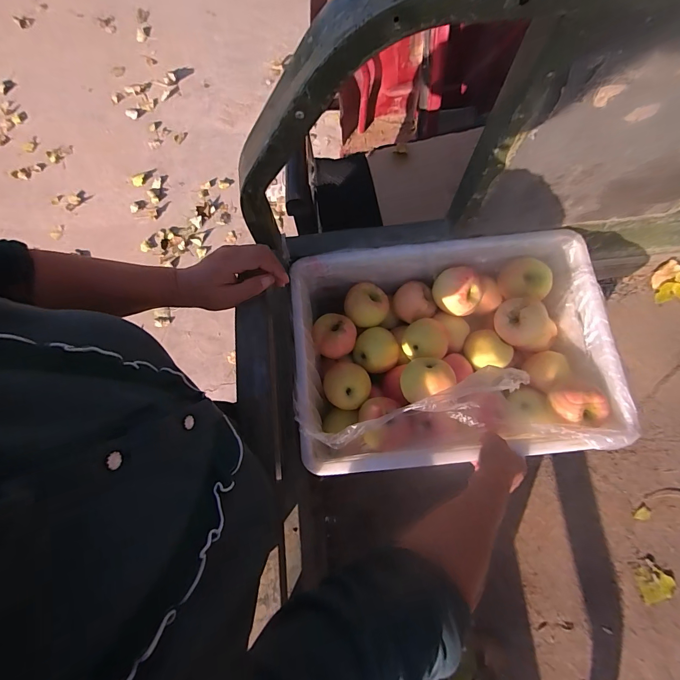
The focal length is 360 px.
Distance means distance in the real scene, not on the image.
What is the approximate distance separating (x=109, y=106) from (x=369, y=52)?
211.2 centimetres

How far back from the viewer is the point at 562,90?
331mm

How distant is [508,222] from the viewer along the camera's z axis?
1.889 ft

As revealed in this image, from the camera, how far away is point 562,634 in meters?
0.696

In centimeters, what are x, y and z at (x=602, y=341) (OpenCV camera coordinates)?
(40.0, 0.2, 55.0)

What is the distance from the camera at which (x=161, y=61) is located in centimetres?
182.8

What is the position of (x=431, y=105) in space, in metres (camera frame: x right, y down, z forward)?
(0.290, -0.748, 1.149)

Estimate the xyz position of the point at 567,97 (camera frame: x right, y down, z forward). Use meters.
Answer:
(0.213, -0.228, 0.339)

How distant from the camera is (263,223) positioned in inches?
19.19

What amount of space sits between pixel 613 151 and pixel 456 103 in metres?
1.066

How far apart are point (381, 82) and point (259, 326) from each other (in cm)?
119.4

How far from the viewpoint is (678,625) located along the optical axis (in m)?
0.690

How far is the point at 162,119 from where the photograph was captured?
174.1 cm

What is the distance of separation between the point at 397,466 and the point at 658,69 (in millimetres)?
507

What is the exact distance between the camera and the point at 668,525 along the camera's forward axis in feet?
2.406

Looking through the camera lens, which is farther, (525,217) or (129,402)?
(525,217)

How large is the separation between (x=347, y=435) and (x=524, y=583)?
0.527 m

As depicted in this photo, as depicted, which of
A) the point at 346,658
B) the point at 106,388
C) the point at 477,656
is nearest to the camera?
the point at 346,658

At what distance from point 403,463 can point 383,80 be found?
126.3 cm

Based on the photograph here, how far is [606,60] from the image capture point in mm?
309

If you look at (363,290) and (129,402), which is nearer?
(129,402)

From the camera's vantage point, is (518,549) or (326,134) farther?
(326,134)

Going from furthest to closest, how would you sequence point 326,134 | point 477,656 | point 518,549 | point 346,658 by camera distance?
1. point 326,134
2. point 518,549
3. point 477,656
4. point 346,658
